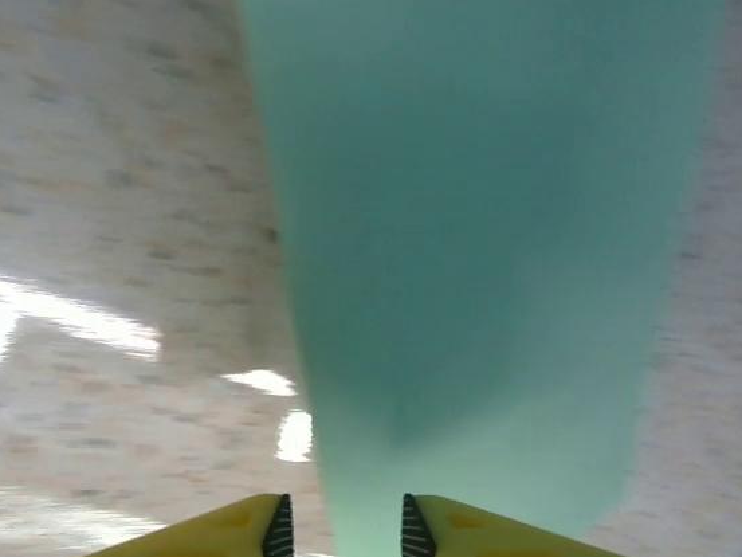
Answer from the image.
Distance between end-effector fingertips and the paper at (486, 266)? Answer: 2.4 inches
